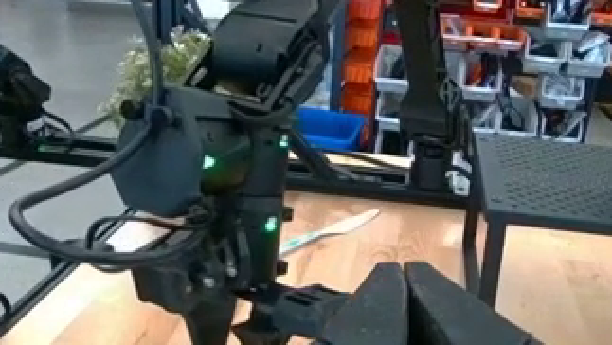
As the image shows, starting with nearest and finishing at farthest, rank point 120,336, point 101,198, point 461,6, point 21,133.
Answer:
point 120,336 < point 21,133 < point 461,6 < point 101,198

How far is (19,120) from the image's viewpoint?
89.9 centimetres

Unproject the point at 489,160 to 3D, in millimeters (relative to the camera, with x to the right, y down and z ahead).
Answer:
(183, -12, 596)

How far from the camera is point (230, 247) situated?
15.78 inches

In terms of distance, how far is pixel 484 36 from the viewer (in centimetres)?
236.8

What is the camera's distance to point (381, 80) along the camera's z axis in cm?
252.0

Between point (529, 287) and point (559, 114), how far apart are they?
6.243ft

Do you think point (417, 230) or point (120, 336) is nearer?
point (120, 336)

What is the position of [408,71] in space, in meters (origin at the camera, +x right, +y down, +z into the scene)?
(0.123, -0.121, 0.727)

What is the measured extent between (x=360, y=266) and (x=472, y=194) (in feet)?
0.522

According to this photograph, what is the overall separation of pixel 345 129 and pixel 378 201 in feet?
6.168

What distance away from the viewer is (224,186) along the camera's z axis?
1.265ft

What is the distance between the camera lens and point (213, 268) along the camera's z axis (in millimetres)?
391

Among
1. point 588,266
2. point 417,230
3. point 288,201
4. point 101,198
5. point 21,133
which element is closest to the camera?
point 588,266

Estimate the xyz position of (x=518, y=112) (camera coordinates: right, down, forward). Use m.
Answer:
(0.870, -0.243, 2.455)

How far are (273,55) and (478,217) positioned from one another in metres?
0.399

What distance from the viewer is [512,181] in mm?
549

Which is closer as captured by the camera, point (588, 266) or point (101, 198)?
point (588, 266)

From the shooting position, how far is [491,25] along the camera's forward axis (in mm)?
2358

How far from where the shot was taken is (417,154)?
82.6cm

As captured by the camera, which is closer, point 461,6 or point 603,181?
point 603,181

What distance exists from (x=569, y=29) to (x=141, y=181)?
2.179 m

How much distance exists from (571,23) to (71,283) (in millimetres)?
2124
